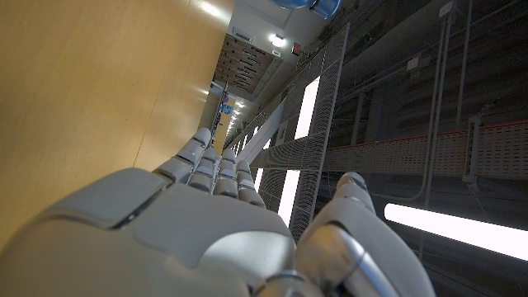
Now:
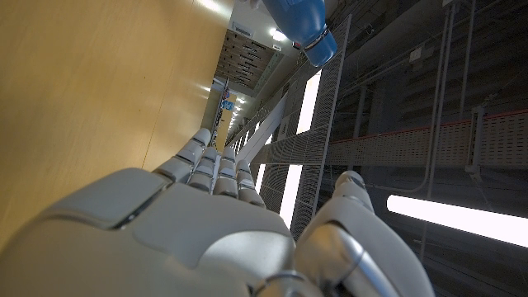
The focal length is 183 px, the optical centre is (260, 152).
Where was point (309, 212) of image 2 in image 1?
[305, 219]
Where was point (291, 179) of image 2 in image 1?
[289, 184]
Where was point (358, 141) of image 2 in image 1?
[356, 148]
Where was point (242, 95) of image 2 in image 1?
[241, 99]
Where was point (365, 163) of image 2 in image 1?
[363, 170]
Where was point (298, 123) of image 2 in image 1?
[296, 128]
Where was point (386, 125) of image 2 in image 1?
[384, 132]
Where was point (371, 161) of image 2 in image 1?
[369, 168]
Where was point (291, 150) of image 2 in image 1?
[289, 155]
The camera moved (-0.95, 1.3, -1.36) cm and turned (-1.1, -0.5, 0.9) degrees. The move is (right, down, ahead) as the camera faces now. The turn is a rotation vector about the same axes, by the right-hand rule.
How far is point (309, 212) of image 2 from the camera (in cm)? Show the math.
Match in image 1: (305, 219)
Lens distortion: small, but non-square pixels can throw off triangulation
Depth ≈ 276.4 cm
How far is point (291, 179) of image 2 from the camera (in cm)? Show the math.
Match in image 1: (289, 184)
Lens distortion: small
Corrected for the turn = (289, 184) rotated by (1.1, 0.5, -0.9) degrees = (291, 180)
Shift in y = 180 − 179 = 1 px, too small to triangulate
Depth ≈ 340.4 cm
